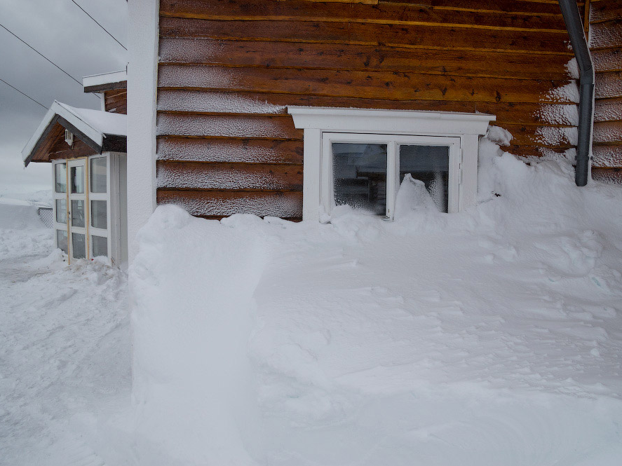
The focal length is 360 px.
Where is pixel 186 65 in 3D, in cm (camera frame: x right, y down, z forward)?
(-99, -134, 290)

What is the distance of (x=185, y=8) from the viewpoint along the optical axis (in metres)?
2.87

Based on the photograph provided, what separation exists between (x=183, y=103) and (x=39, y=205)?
40.6 feet

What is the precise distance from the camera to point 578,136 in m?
3.13

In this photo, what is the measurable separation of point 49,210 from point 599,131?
14.4m

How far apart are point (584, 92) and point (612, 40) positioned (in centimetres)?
59

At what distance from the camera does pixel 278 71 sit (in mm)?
2923

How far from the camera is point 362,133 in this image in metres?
2.96

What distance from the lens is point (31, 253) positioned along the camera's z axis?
807cm

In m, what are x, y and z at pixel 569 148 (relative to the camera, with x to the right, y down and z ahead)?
(2.31, -0.76, 3.17)

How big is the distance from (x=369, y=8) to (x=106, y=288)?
4.97m

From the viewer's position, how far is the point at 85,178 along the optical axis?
632cm

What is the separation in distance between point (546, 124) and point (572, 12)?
85cm

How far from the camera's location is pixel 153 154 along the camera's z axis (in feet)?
9.30

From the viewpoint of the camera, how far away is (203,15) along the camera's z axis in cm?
288

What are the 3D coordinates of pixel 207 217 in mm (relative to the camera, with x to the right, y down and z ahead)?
(-824, -126, 2903)

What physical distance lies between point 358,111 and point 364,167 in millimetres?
448

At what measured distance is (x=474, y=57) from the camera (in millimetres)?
3052
